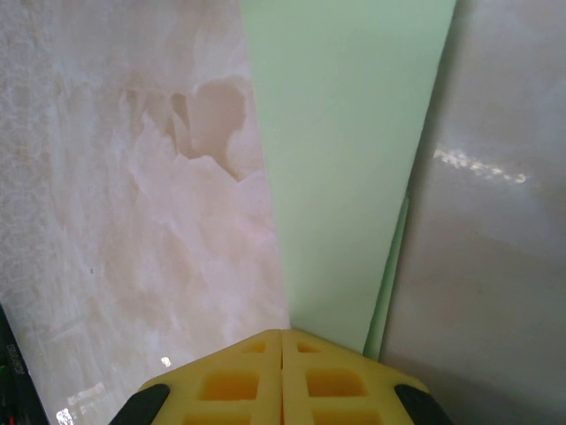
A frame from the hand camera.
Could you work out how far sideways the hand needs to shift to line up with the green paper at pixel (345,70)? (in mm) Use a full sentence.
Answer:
Lining my fingers up with the green paper at pixel (345,70) takes a sideways move of 13 millimeters right.
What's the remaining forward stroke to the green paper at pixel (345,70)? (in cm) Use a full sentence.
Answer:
The forward offset of the green paper at pixel (345,70) from the gripper's fingertips along the tool axis is 1.1 centimeters.
